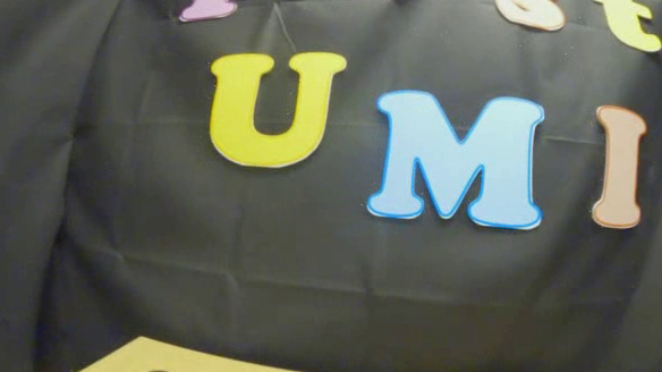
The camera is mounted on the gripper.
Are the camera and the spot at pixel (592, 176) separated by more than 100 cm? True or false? false
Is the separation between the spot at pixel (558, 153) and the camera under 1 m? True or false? true
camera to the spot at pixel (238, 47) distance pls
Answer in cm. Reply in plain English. The camera sees the spot at pixel (238, 47) at a depth of 86.6 cm.
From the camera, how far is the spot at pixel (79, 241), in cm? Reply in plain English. The camera sees the spot at pixel (79, 241) at a depth of 86.5 cm.
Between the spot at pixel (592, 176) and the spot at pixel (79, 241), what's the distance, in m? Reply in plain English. The segment joining the spot at pixel (592, 176) and the spot at pixel (79, 241) has a length of 1.367 m.
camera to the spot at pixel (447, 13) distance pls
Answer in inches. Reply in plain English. The camera is separated from the spot at pixel (447, 13) by 31.0 in.
